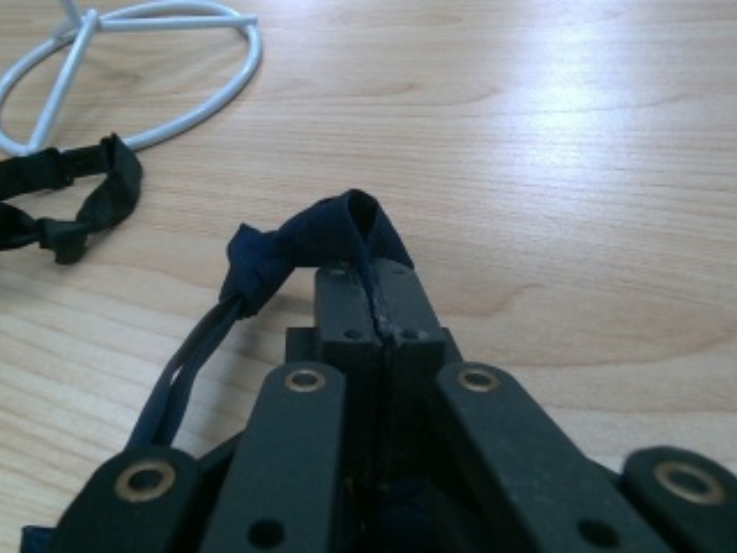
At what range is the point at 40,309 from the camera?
15.0 cm

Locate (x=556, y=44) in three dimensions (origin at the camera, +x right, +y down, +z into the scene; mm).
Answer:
(78, -98, 218)

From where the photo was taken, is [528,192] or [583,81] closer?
[528,192]

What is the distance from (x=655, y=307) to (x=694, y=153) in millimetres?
66

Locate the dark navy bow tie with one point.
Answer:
(314,247)

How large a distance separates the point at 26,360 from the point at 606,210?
180 millimetres

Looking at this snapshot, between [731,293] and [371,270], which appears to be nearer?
[371,270]

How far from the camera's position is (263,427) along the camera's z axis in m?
0.06

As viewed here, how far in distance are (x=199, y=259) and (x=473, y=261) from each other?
0.281ft

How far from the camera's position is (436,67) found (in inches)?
8.45

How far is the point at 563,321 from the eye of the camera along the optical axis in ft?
0.45

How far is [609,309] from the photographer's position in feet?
0.45

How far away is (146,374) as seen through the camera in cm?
13.4

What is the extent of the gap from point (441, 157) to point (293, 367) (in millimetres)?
125

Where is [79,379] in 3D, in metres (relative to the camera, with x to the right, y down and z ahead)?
(-0.082, 0.029, 0.134)

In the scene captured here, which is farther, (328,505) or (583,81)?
(583,81)

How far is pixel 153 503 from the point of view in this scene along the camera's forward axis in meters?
0.05

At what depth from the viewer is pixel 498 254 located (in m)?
0.15
